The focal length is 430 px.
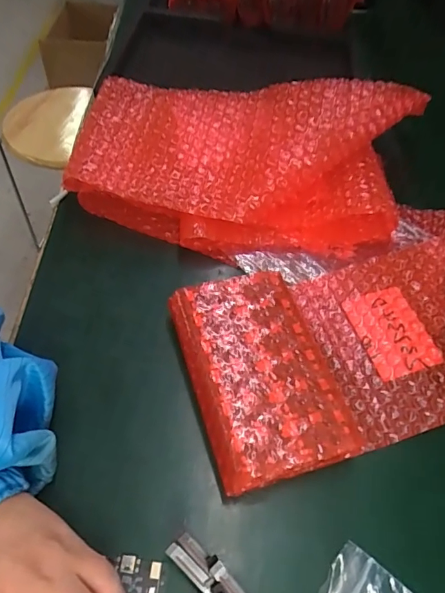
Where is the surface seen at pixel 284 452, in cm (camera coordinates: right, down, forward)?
(3.6, 9.1, 25.2)

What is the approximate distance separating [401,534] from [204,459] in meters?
0.13

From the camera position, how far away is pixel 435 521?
0.870 ft

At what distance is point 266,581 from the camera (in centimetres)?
23.7

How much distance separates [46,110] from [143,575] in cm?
106.0

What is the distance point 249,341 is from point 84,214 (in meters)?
0.21

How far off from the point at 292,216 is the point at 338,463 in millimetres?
207

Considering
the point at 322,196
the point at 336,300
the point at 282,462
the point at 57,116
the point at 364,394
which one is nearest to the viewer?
the point at 282,462

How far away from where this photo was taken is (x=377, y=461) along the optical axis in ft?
0.92

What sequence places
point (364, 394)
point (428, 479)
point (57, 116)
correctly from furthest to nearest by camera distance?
point (57, 116) → point (364, 394) → point (428, 479)

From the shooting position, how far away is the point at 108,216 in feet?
1.30

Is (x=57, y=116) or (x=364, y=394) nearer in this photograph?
(x=364, y=394)

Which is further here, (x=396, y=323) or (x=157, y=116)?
(x=157, y=116)

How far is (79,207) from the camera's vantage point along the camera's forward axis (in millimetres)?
400

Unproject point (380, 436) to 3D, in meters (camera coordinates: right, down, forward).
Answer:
(0.106, 0.094, 0.291)

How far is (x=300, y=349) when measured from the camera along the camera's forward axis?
298mm

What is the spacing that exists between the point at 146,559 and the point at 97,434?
0.08m

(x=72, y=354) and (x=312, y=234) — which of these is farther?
(x=312, y=234)

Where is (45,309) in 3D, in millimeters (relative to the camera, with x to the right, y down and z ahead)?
(-135, 10, 332)

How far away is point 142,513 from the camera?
25.5 centimetres

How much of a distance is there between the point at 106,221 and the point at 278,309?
0.18 metres

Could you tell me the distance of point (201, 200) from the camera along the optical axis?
1.215 ft

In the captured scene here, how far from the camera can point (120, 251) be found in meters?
0.39
